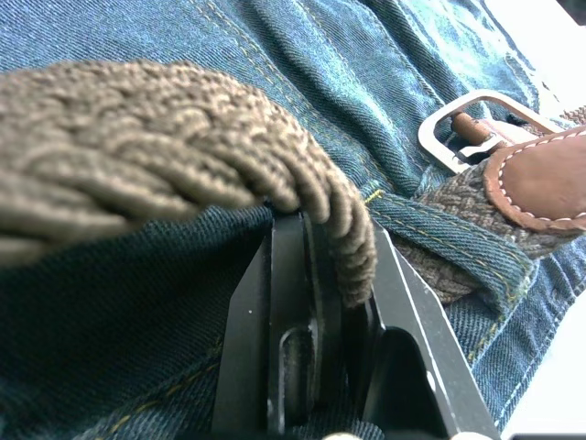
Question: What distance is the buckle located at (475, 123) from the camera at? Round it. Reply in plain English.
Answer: Its depth is about 13 cm.

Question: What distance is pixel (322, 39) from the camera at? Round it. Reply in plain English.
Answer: Its depth is about 14 cm.

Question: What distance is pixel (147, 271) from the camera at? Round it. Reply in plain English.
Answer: Its depth is about 8 cm.

